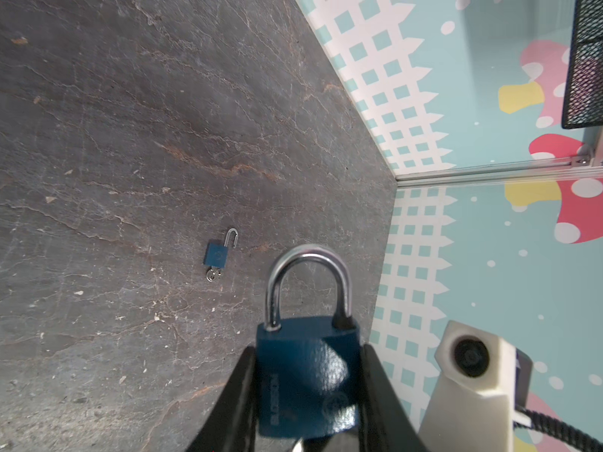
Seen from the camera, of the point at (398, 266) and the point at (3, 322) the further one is the point at (398, 266).
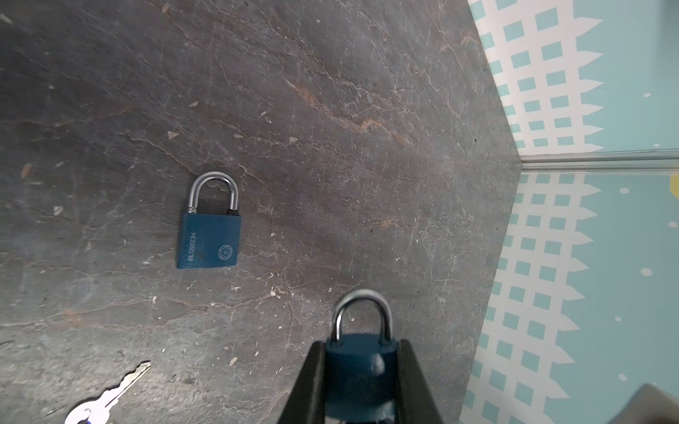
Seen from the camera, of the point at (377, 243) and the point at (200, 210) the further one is the point at (377, 243).
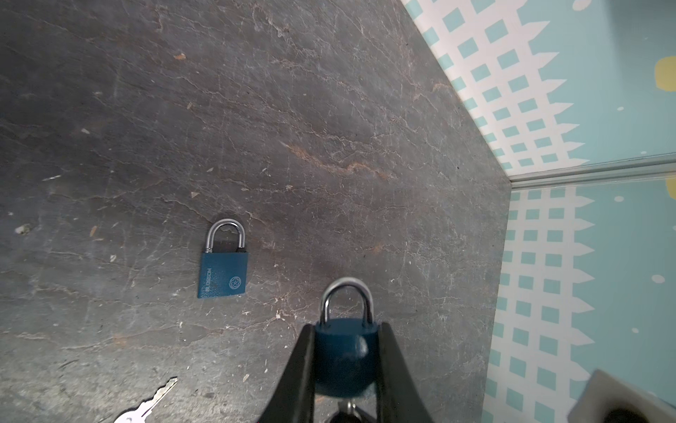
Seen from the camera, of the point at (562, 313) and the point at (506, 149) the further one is the point at (506, 149).
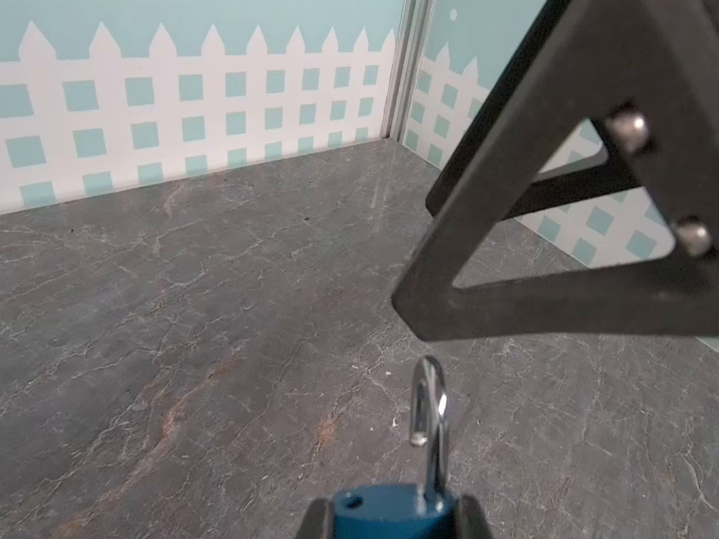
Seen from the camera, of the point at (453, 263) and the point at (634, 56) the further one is the point at (453, 263).
